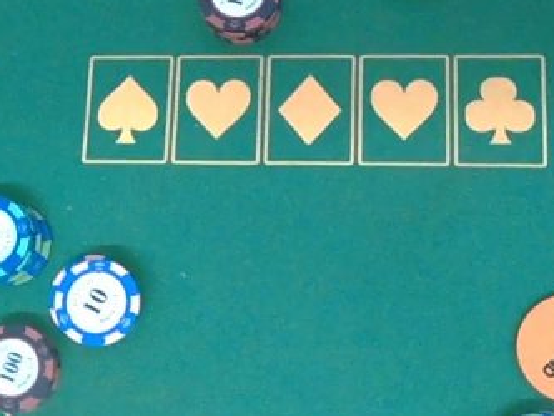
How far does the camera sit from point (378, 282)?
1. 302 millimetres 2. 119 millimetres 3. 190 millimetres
1. 302 millimetres
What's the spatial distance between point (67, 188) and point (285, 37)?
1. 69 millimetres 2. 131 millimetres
2. 131 millimetres
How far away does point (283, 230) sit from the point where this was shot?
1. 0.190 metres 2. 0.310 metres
2. 0.310 metres
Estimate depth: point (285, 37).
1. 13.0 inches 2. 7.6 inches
1. 13.0 inches
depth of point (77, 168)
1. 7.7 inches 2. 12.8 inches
2. 12.8 inches
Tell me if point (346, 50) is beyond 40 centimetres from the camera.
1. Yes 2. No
2. No
